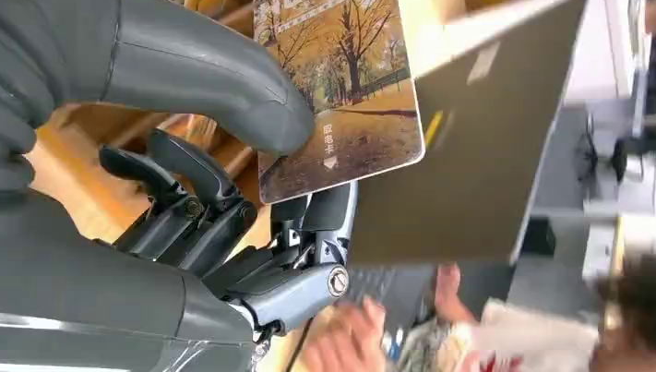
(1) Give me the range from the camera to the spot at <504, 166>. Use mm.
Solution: approx. 336 mm
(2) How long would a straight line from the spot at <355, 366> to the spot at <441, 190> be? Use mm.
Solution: approx. 221 mm
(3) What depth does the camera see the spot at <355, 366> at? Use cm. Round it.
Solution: approx. 44 cm
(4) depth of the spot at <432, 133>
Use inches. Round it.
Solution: approx. 19 in
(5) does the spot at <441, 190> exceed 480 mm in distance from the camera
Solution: nope
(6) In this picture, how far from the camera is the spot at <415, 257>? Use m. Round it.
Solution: approx. 0.33 m
